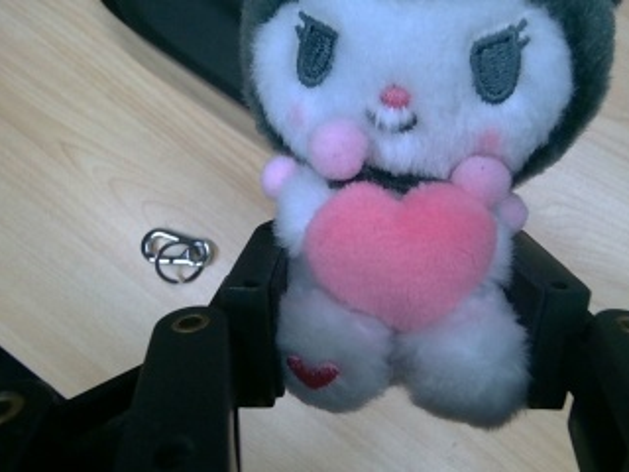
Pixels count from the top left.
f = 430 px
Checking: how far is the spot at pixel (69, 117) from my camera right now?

317 mm

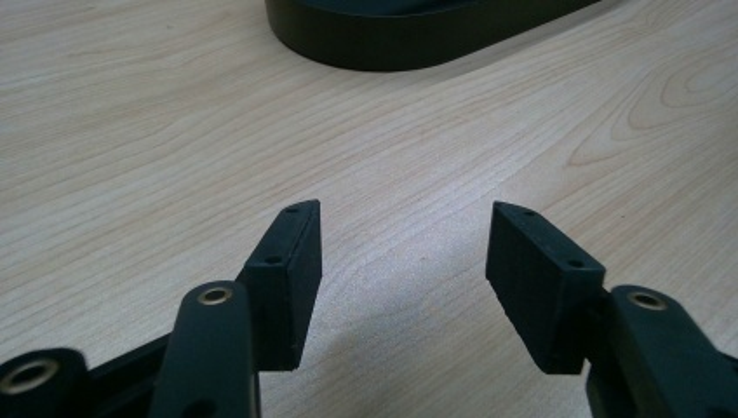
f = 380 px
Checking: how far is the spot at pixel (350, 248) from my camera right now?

142 mm

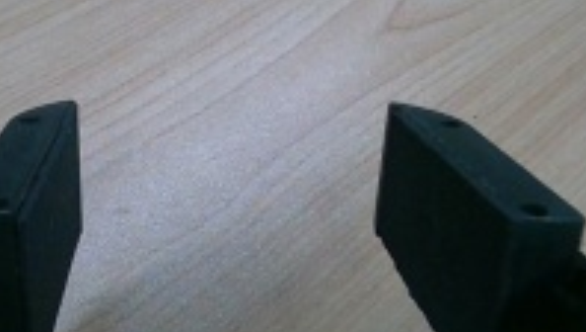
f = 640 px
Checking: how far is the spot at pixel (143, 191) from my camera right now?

130 mm

